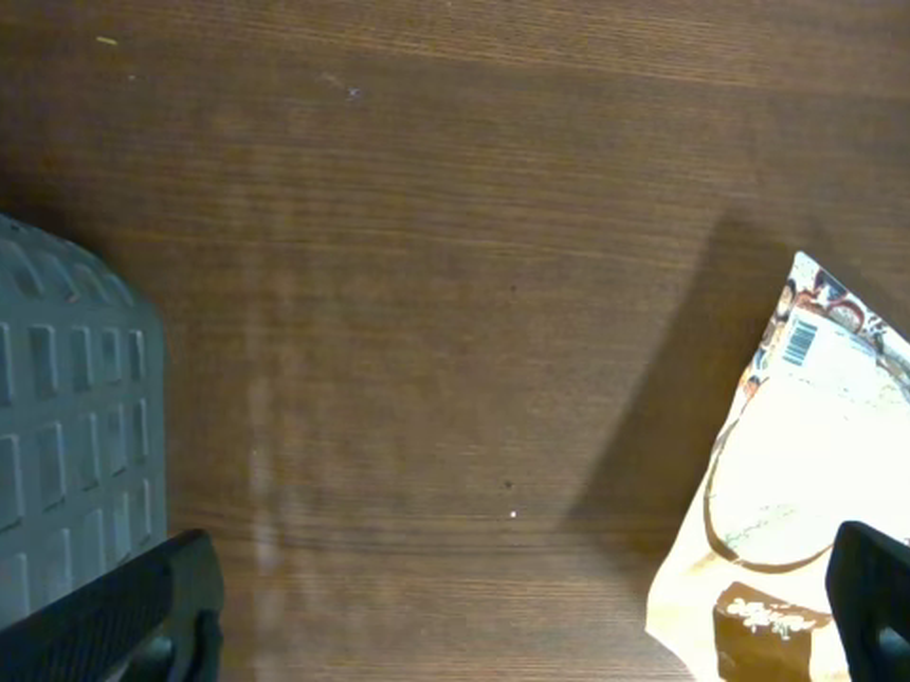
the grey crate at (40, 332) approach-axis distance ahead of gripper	5 inches
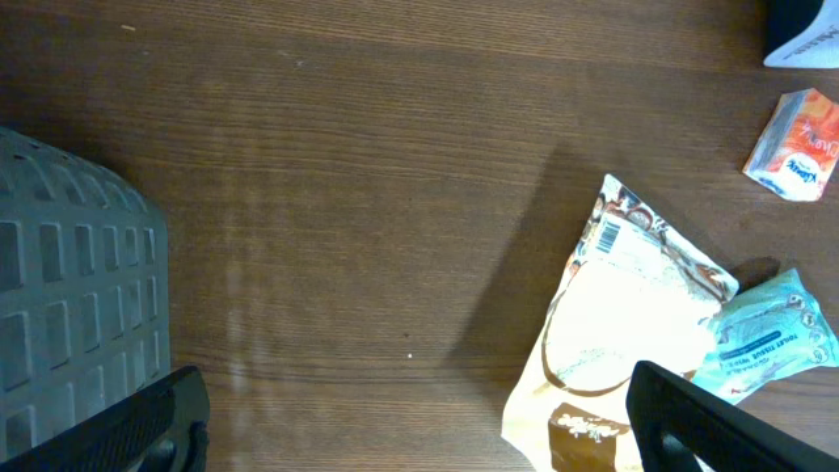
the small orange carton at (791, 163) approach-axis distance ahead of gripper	10 inches
